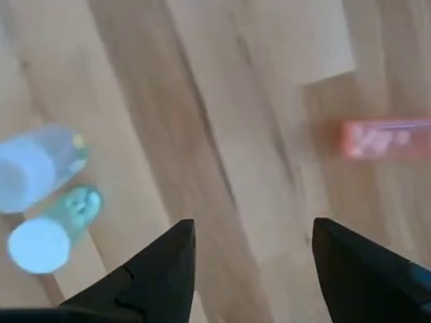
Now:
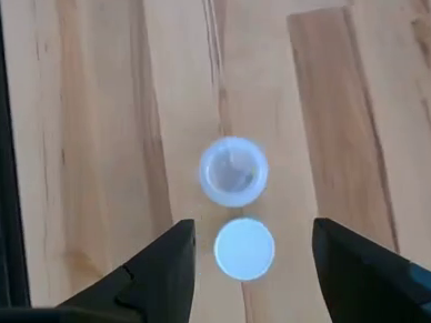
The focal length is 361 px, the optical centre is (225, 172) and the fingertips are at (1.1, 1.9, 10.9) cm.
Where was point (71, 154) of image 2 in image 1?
out of view
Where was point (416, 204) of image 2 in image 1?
[244, 149]
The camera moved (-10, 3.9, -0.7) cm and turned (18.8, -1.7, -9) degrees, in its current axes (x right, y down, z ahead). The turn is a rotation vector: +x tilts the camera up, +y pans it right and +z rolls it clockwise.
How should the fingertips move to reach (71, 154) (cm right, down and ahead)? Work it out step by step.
Match in image 1: out of view, so can't triangulate
Depth by eye ≈ 22.7 cm
Right of the camera = (x − centre x) × depth / focal length = (71 − 225) × 22.7 / 361 = -9.7 cm
Down from the camera = (y − centre y) × depth / focal length = (154 − 172) × 22.7 / 361 = -1.1 cm
Offset = (right, down, depth) − fingertips = (-9.7, -1.1, 22.7) − (1.1, 1.9, 10.9) = (-10.8, -3.0, 11.8) cm
Is that point where the fingertips would close? no
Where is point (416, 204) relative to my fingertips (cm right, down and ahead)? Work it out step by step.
Match in image 1: (244, 149)
Lens distortion: small
Corrected for the turn = (244, 149) rotated by (-18.8, 1.7, 9) degrees = (250, 274)
Disparity in x = 250 − 416 = -166 px
Pixels from centre = 250 − 225 = 25 px
Depth = (focal length × move right − pixels from centre × move ahead) / disparity = (361 × (-10) − 25 × (-0.7)) / (-166) = (-3610 − (-17.5)) / (-166) = -3592.5 / (-166) = 21.6 cm
Right of the camera = (x − centre x) × depth / focal length = (416 − 225) × 21.6 / 361 = 11.4 cm
Down from the camera = (y − centre y) × depth / focal length = (204 − 172) × 21.6 / 361 = 1.9 cm
Offset = (right, down, depth) − fingertips = (11.4, 1.9, 21.6) − (1.1, 1.9, 10.9) = (10.3, 0.0, 10.7) cm
Is that point where the fingertips would close? no
